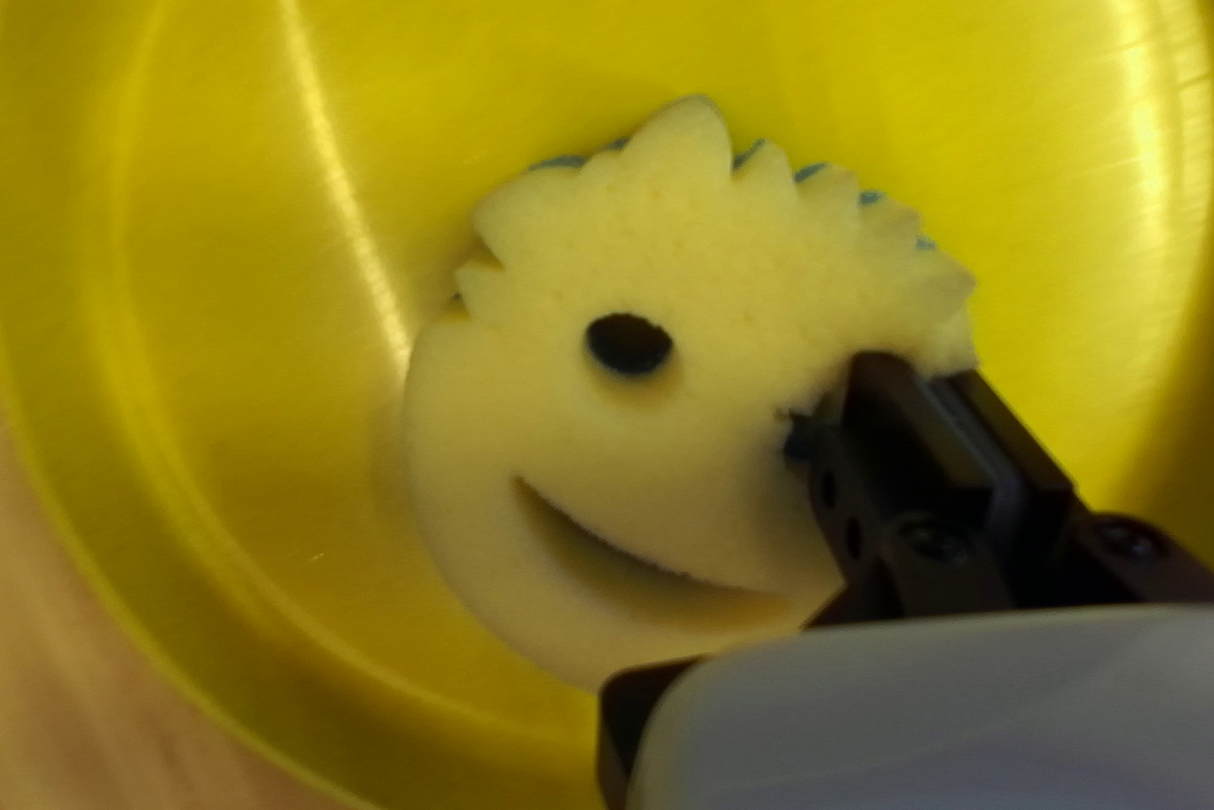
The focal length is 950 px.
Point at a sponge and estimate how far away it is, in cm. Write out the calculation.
Location: (663, 444)
Opposite edges: (510, 644), (795, 169)
Size in pixels = √((795 - 510)² + (644 - 169)²) = 554 px
Actual size ≈ 10.1 cm
Distance = focal length · actual size / size in pixels = 950 · 10.1 / 554 = 17.3 cm
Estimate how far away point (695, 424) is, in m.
0.162
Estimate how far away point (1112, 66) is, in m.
0.170
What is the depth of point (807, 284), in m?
0.150
